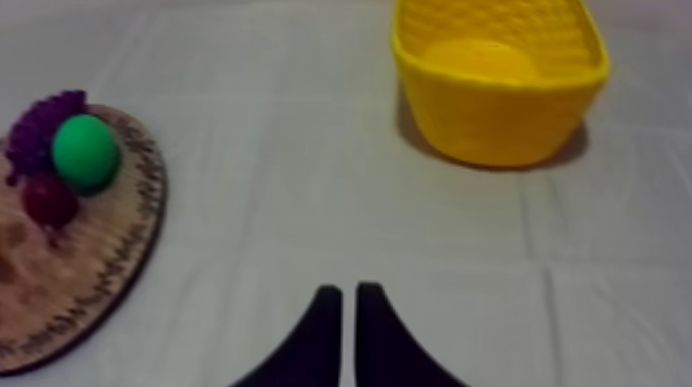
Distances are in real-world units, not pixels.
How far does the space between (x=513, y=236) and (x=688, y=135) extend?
0.843ft

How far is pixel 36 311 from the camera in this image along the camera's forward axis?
350 millimetres

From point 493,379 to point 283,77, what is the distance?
360mm

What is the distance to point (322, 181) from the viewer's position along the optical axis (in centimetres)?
42.2

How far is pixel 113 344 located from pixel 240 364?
0.339 ft

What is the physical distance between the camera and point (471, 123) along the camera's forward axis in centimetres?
38.0

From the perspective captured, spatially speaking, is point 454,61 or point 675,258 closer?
point 675,258

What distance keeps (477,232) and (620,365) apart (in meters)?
0.151

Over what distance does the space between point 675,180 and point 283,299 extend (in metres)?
0.371

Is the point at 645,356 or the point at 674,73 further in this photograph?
the point at 674,73

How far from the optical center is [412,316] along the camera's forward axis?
1.122 ft

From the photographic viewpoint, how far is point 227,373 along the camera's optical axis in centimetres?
32.2

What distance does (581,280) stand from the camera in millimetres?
349

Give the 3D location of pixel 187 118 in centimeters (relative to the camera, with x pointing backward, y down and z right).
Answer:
(-48.4, -7.6, -15.9)

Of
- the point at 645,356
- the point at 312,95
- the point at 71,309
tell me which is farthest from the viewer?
the point at 312,95

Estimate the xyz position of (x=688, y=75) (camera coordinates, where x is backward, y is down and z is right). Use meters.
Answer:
(-0.506, -0.150, 0.422)

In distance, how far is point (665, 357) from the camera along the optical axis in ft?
0.986

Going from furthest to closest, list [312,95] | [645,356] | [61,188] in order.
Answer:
[312,95] → [61,188] → [645,356]

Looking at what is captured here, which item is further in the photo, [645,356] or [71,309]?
[71,309]

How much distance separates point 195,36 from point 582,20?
0.437 m

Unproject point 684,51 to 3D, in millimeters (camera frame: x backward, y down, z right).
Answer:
(-539, -194, 446)

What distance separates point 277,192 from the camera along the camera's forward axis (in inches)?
16.49

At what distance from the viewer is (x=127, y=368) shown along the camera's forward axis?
0.325 metres
